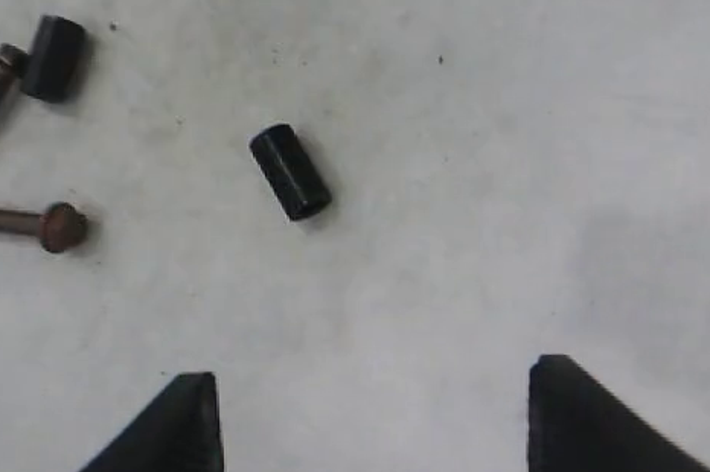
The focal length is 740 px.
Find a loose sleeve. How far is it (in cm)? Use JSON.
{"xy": [291, 174], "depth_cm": 25.3}
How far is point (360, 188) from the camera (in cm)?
26.1
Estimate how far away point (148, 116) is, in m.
0.28
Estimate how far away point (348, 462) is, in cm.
25.0
